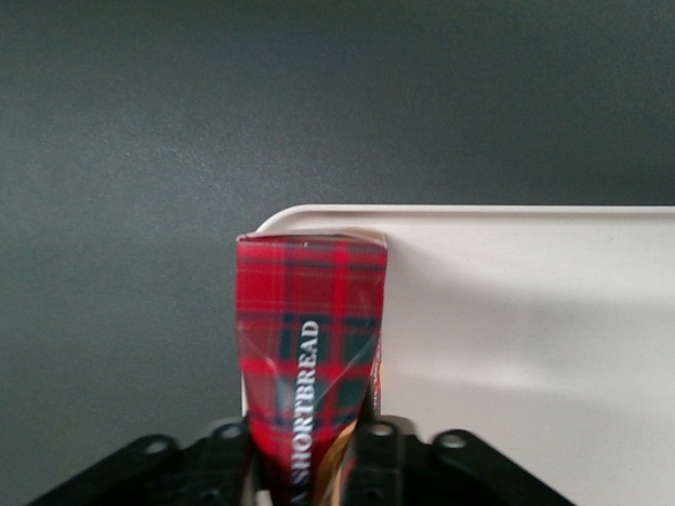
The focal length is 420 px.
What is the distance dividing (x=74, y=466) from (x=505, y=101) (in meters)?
0.296

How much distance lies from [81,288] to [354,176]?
0.508ft

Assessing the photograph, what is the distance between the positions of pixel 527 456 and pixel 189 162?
9.00 inches

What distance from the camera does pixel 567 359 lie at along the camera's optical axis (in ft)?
0.680

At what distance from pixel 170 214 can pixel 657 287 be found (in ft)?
0.811

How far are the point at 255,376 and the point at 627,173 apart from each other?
0.659ft

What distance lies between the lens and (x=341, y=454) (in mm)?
113

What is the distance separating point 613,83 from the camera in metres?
0.201

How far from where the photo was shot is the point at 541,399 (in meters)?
0.209

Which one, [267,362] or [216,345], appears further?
[216,345]

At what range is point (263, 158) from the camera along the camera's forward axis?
0.213m

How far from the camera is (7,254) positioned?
0.734 ft

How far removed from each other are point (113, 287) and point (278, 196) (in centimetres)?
10.0

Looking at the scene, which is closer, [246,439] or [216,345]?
[246,439]

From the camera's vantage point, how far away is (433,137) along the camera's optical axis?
0.680 feet

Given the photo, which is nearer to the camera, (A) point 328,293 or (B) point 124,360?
(A) point 328,293

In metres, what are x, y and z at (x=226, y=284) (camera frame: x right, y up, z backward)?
(-0.057, -0.017, -0.217)

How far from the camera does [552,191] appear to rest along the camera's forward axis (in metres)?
0.205

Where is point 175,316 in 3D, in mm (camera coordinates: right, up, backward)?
(-85, -33, -220)

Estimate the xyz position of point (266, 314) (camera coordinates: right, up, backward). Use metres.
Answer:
(-0.019, -0.016, -0.111)

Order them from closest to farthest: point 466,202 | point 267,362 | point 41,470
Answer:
point 267,362 < point 466,202 < point 41,470

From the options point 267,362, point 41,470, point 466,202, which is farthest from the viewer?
point 41,470

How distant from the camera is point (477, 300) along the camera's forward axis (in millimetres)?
208
